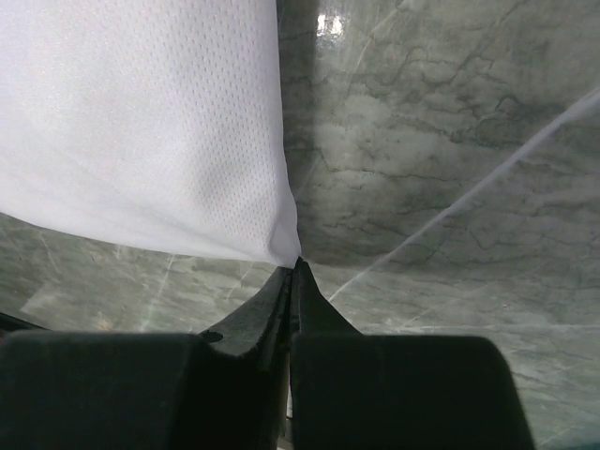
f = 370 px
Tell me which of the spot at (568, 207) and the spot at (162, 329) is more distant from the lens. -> the spot at (162, 329)
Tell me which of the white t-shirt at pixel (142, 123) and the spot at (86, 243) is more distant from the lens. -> the spot at (86, 243)
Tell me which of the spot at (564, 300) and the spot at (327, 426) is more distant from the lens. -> the spot at (564, 300)
